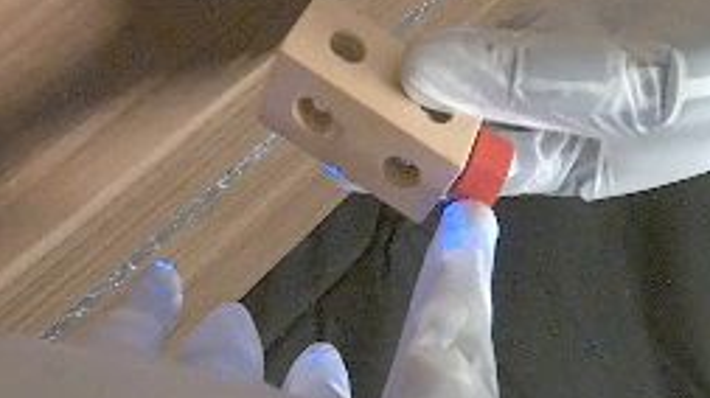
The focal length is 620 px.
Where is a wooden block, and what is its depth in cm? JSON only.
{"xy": [363, 102], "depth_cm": 17.4}
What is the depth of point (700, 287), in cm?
72.9
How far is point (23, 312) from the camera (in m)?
0.29
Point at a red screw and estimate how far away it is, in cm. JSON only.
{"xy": [489, 166], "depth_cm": 19.0}
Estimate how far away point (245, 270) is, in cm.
54.6
